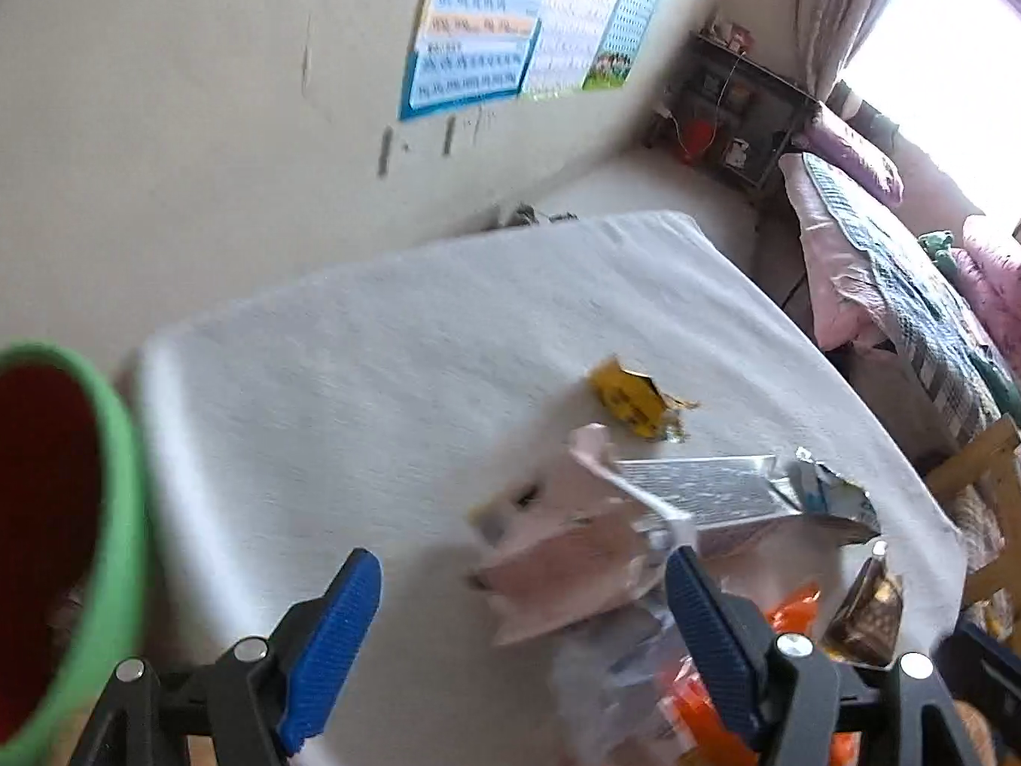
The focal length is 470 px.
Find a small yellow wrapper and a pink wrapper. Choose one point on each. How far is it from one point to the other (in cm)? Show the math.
Small yellow wrapper: at (631, 401), depth ~ 24.9 cm
Pink wrapper: at (566, 555), depth ~ 15.9 cm
Gap in the image plane ~ 7.4 cm
Depth gap = 24.9 - 15.9 = 9.0 cm
Distance = sqrt(gap in the image plane**2 + depth gap**2) = sqrt(7.4**2 + 9.0**2) = 11.7 cm
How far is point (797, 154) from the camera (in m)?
1.50
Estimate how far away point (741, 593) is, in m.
0.23
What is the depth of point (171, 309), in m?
0.42
